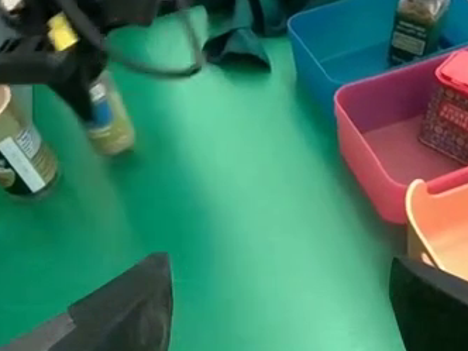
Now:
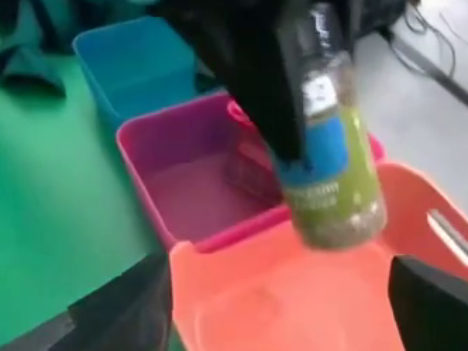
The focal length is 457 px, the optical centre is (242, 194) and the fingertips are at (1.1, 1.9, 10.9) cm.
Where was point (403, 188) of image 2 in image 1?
out of view
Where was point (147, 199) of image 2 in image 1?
[367, 151]
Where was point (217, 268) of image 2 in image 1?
[445, 208]
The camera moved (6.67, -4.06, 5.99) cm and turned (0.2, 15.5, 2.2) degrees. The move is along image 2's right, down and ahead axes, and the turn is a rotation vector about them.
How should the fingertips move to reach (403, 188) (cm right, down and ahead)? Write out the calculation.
Same point in image 1: out of view, so can't triangulate
Depth ~ 34.2 cm
Right of the camera = (x - centre x) * depth / focal length = (403 - 242) * 34.2 / 457 = 12.0 cm
Down from the camera = (y - centre y) * depth / focal length = (188 - 194) * 34.2 / 457 = -0.4 cm
From the fingertips = (right, down, depth) - fingertips = (12.0, -0.4, 34.2) - (1.1, 1.9, 10.9) = (10.9, -2.3, 23.3) cm
Between the fingers? no
